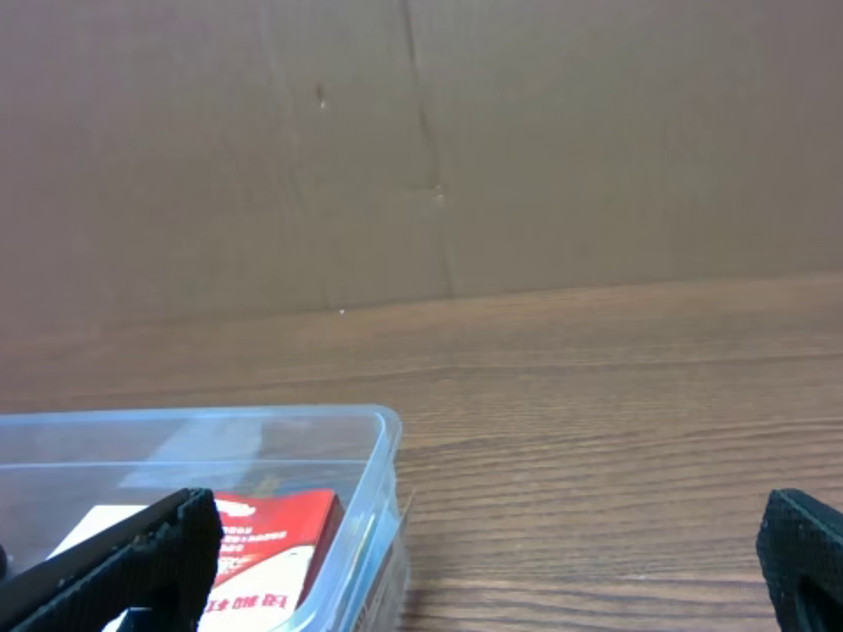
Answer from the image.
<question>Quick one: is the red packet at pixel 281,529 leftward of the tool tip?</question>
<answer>Yep</answer>
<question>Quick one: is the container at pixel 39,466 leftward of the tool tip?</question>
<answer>Yep</answer>
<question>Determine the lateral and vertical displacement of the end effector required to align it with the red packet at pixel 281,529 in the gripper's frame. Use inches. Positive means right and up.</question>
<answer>-3.6, -5.0</answer>
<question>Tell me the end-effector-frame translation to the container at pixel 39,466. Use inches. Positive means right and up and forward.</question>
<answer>-10.5, -6.0, 7.7</answer>
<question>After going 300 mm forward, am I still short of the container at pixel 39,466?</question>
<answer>Nope</answer>
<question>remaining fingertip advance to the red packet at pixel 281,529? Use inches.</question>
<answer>4.9</answer>
